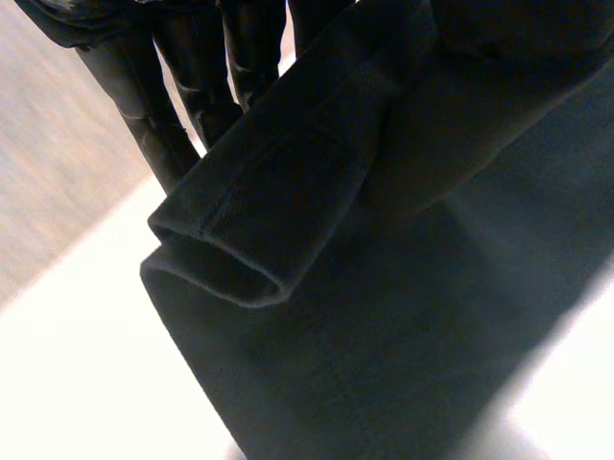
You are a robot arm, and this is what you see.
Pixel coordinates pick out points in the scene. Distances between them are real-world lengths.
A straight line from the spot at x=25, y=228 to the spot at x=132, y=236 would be 8 inches long.
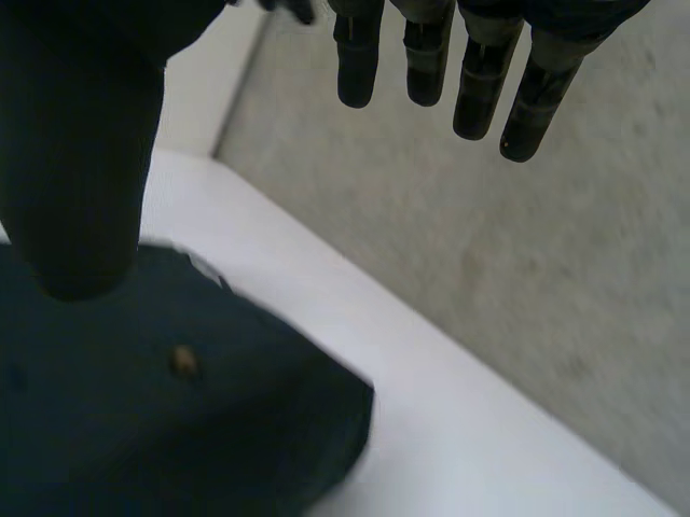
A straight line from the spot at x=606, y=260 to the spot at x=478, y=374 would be 8 inches long.
